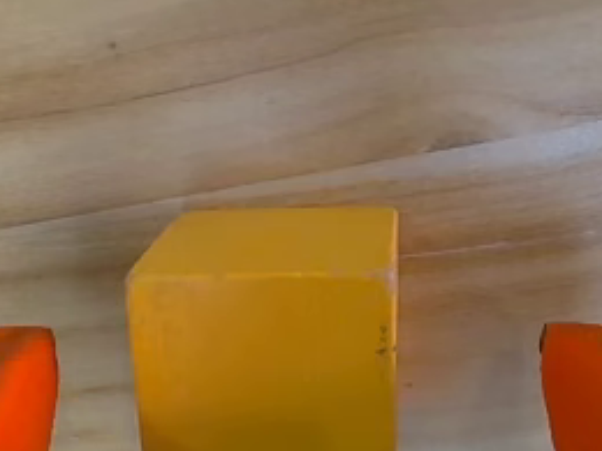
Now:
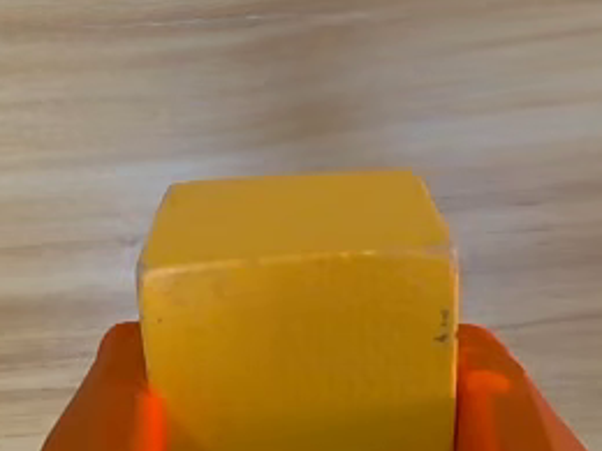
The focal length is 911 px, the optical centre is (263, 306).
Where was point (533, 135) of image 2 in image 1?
out of view
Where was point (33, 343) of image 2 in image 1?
out of view
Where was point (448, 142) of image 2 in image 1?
out of view
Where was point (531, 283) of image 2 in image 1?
out of view
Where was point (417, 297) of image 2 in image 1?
moved
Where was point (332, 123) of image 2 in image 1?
out of view
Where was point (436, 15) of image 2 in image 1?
out of view
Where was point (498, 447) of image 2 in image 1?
on the gripper
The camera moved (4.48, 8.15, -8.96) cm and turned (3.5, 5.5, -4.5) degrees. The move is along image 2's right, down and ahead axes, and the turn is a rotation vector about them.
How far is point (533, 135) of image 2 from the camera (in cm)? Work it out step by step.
Match in image 1: out of view, so can't triangulate
Depth: about 25.7 cm
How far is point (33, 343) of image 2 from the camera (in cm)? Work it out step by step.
Match in image 1: out of view, so can't triangulate
Depth: about 28.2 cm
